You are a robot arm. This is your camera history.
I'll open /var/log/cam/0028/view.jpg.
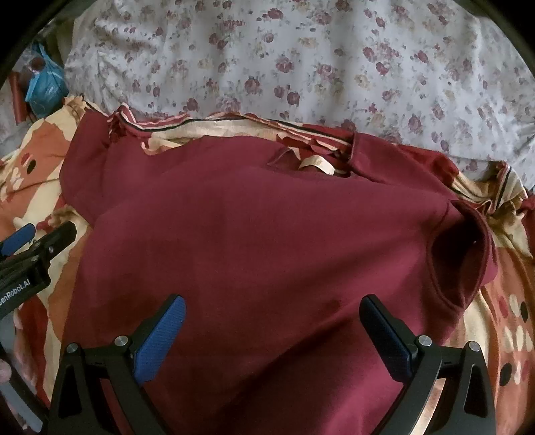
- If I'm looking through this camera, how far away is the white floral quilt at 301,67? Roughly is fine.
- 0.22 meters
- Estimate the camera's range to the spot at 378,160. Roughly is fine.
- 0.24 meters
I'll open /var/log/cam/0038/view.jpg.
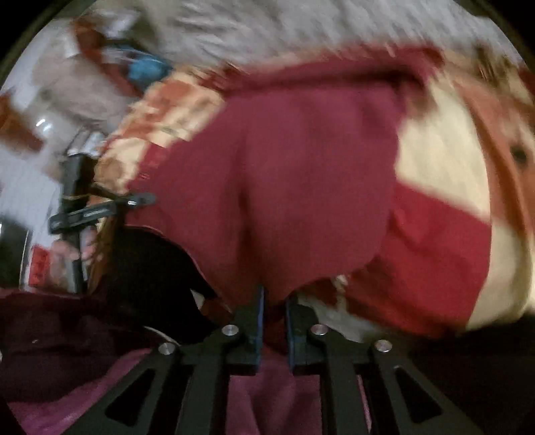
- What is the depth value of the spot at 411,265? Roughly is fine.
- 0.14 meters
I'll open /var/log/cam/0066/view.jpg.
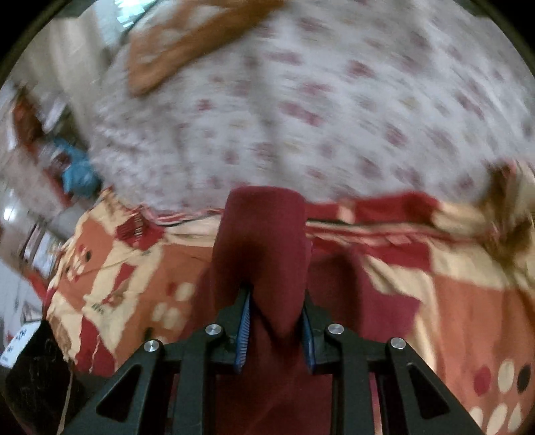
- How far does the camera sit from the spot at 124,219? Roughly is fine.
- 0.50 meters
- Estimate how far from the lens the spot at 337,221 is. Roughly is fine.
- 0.28 meters
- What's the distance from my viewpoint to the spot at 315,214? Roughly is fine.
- 0.29 meters
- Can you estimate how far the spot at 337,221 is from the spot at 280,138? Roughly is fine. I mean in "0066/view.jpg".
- 0.14 meters
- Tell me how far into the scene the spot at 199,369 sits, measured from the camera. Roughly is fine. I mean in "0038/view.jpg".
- 0.06 meters
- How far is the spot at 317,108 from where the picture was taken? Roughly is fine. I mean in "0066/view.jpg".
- 0.23 meters
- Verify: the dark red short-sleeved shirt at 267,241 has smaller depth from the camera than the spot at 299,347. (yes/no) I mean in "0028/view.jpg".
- No
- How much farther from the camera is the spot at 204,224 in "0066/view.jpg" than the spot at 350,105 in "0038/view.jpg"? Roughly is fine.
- 0.19 meters
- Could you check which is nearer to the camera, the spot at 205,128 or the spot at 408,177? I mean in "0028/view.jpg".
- The spot at 408,177
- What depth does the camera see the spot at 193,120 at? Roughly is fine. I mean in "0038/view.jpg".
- 0.42 meters
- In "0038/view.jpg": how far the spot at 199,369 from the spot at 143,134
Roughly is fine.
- 0.69 meters
